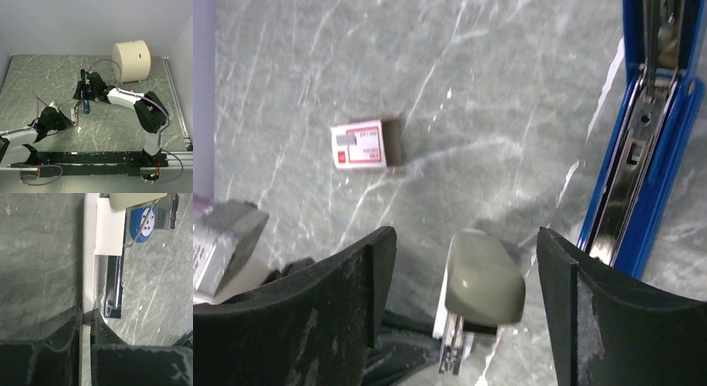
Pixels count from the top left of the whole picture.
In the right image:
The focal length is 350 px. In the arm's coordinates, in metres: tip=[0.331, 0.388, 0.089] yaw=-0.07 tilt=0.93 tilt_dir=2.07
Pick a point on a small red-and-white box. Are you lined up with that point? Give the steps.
Small red-and-white box: at (365, 145)
Going straight down, the gripper lands at: (545, 209)
Offset right in the picture: about -0.146 m
Offset up in the picture: about 0.038 m
Picture right, in the arm's axes = (cos(yaw), sin(yaw)) = (cos(-0.07), sin(-0.07)) = (0.998, -0.070)
Picture up, in the arm's axes = (-sin(yaw), cos(yaw)) = (0.070, 0.998)
Move = offset right * picture right + offset up * picture up = -0.146 * (0.998, -0.070) + 0.038 * (0.070, 0.998) = (-0.143, 0.048) m
Goal = tip + move = (0.331, 0.388) + (-0.143, 0.048) = (0.188, 0.436) m
Length of the move = sqrt((-0.143)^2 + 0.048^2) = 0.151 m
Lined up (within 0.02 m)? 0.151 >= 0.02, so no
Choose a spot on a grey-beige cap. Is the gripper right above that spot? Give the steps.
Grey-beige cap: at (482, 281)
Going straight down, the gripper lands at: (545, 209)
Offset right in the picture: about 0.021 m, after correcting for the viewing angle (in raw pixels, the point is left of the landing spot)
Offset up in the picture: about -0.011 m
Picture right, in the arm's axes = (cos(yaw), sin(yaw)) = (cos(-0.07), sin(-0.07)) = (0.998, -0.070)
Picture up, in the arm's axes = (-sin(yaw), cos(yaw)) = (0.070, 0.998)
Move = offset right * picture right + offset up * picture up = 0.021 * (0.998, -0.070) + (-0.011) * (0.070, 0.998) = (0.020, -0.012) m
Goal = tip + move = (0.331, 0.388) + (0.020, -0.012) = (0.351, 0.376) m
Length of the move = sqrt(0.020^2 + (-0.012)^2) = 0.023 m
Lined up (within 0.02 m)? 0.023 >= 0.02, so no
